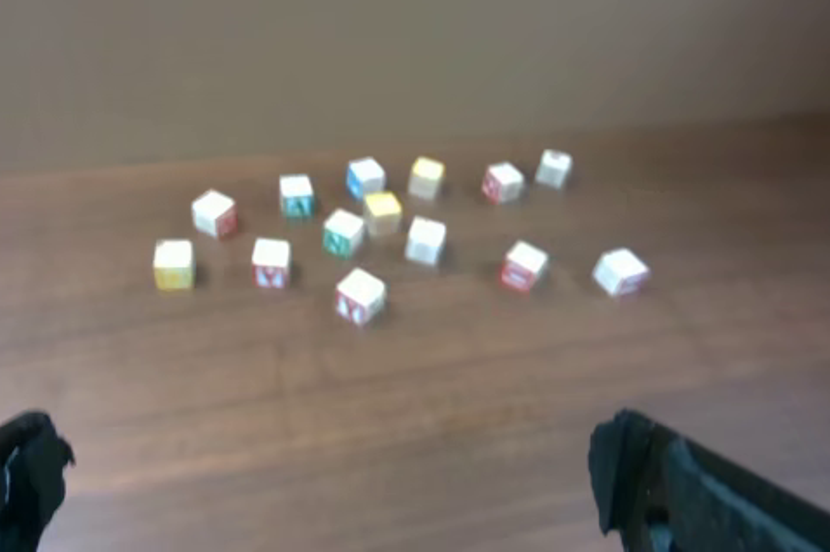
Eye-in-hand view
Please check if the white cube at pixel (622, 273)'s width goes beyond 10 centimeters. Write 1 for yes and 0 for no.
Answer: 0
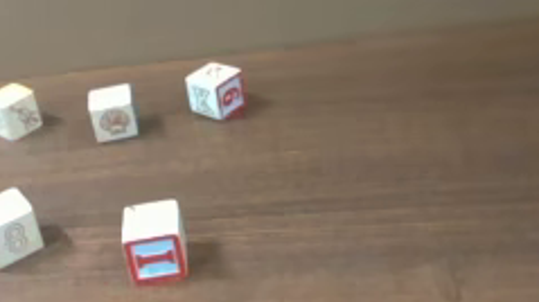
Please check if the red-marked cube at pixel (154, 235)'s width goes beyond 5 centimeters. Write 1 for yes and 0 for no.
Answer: 0
